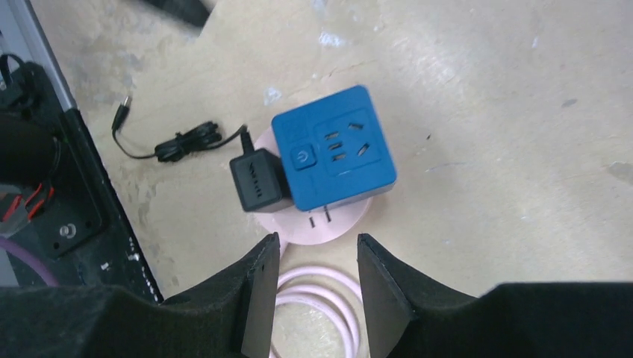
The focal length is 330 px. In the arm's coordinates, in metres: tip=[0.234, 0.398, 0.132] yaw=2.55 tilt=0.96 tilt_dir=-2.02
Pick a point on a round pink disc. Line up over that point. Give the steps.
Round pink disc: at (321, 224)
Spot straight below the gripper: (343, 236)
Error right in the picture: about -0.016 m
Error up in the picture: about 0.009 m
Picture right, in the arm's axes = (cos(yaw), sin(yaw)) = (cos(2.55), sin(2.55)) = (-0.830, 0.558)
Picture up, in the arm's axes = (-sin(yaw), cos(yaw)) = (-0.558, -0.830)
Move = error right * picture right + error up * picture up = -0.016 * (-0.830, 0.558) + 0.009 * (-0.558, -0.830) = (0.008, -0.016) m
New position = tip + move = (0.234, 0.398) + (0.008, -0.016) = (0.242, 0.382) m
Length of the move = sqrt(0.008^2 + (-0.016)^2) = 0.018 m
Already lined up (within 0.02 m)? 0.018 < 0.02, so yes
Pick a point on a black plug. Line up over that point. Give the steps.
Black plug: at (257, 183)
Spot straight below the gripper: (343, 236)
Error right in the picture: about -0.045 m
Error up in the picture: about 0.033 m
Picture right, in the arm's axes = (cos(yaw), sin(yaw)) = (cos(2.55), sin(2.55)) = (-0.830, 0.558)
Picture up, in the arm's axes = (-sin(yaw), cos(yaw)) = (-0.558, -0.830)
Move = error right * picture right + error up * picture up = -0.045 * (-0.830, 0.558) + 0.033 * (-0.558, -0.830) = (0.019, -0.053) m
New position = tip + move = (0.234, 0.398) + (0.019, -0.053) = (0.253, 0.345) m
Length of the move = sqrt(0.019^2 + (-0.053)^2) = 0.056 m
Already lined up (within 0.02 m)? 0.056 >= 0.02, so no
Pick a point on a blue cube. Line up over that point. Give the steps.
Blue cube: at (336, 149)
Spot straight below the gripper: (343, 236)
Error right in the picture: about 0.005 m (measured in the arm's xy plane; from this camera angle, the point appears left of the landing spot)
Error up in the picture: about 0.049 m
Picture right, in the arm's axes = (cos(yaw), sin(yaw)) = (cos(2.55), sin(2.55)) = (-0.830, 0.558)
Picture up, in the arm's axes = (-sin(yaw), cos(yaw)) = (-0.558, -0.830)
Move = error right * picture right + error up * picture up = 0.005 * (-0.830, 0.558) + 0.049 * (-0.558, -0.830) = (-0.031, -0.038) m
New position = tip + move = (0.234, 0.398) + (-0.031, -0.038) = (0.203, 0.360) m
Length of the move = sqrt((-0.031)^2 + (-0.038)^2) = 0.049 m
Already lined up (within 0.02 m)? 0.049 >= 0.02, so no
